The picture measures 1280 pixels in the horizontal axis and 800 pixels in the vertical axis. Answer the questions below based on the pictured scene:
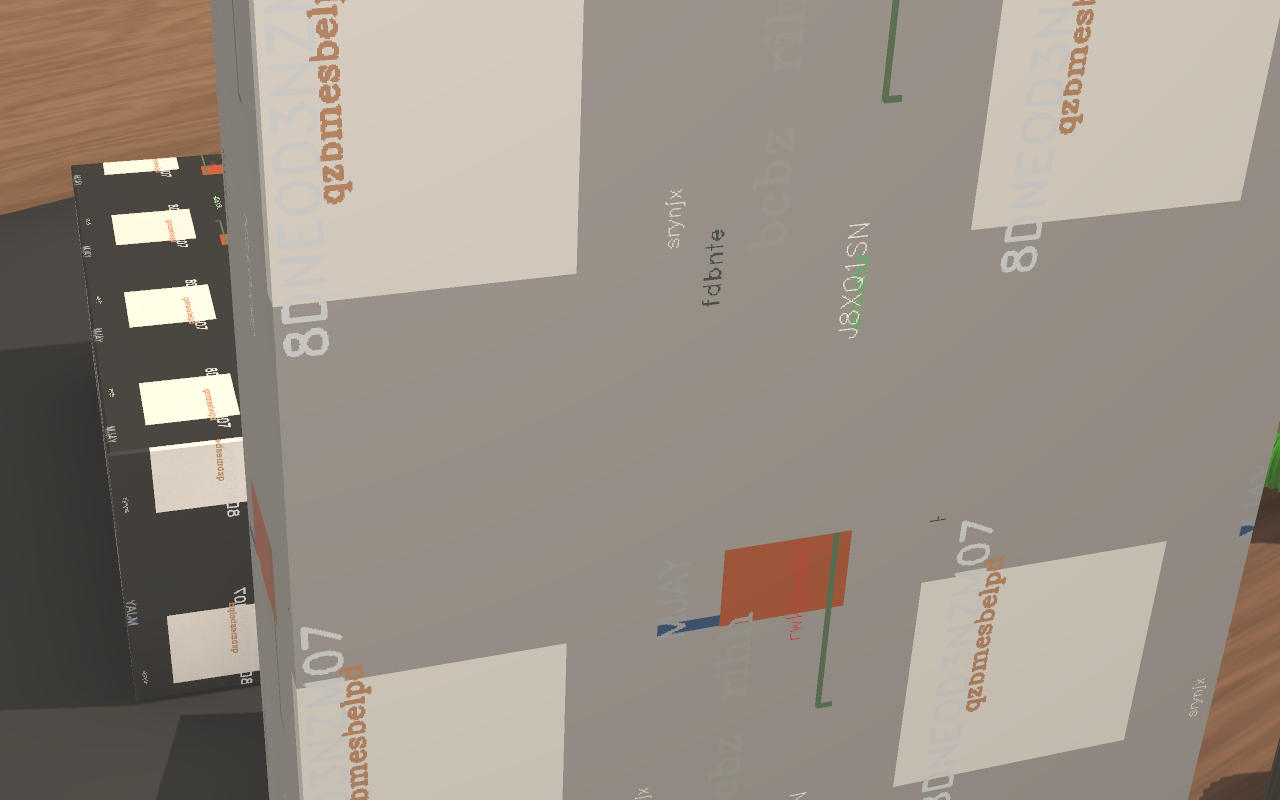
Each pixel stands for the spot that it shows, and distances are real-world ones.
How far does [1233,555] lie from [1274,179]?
0.084 m

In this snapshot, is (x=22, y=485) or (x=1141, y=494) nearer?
(x=1141, y=494)

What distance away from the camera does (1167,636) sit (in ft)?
1.274

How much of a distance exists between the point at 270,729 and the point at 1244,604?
1.185 feet

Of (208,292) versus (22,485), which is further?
(22,485)

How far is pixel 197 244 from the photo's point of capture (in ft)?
2.052

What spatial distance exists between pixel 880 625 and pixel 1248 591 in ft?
1.008

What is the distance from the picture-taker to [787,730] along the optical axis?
1.202 feet

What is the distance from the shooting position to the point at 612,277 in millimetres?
304

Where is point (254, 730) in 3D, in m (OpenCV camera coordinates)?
(-0.111, 0.095, 0.546)

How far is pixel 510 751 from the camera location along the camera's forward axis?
13.63 inches

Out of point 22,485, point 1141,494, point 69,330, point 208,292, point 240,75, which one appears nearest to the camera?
point 240,75

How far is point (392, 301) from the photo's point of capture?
29.3 centimetres

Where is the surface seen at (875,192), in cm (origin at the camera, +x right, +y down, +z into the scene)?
(3.9, -3.4, 31.2)

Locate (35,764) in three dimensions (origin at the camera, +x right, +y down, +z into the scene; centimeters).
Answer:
(-16.9, 10.2, 53.0)

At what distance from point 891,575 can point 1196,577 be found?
0.232ft

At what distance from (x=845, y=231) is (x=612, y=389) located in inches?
1.84

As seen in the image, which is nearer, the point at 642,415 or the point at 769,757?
the point at 642,415

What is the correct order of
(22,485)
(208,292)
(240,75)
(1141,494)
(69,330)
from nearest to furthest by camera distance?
(240,75), (1141,494), (208,292), (22,485), (69,330)

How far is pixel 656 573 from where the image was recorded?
33.7 cm

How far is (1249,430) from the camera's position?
1.204ft

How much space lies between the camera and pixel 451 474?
0.313 meters

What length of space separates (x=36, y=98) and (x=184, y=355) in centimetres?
32.2
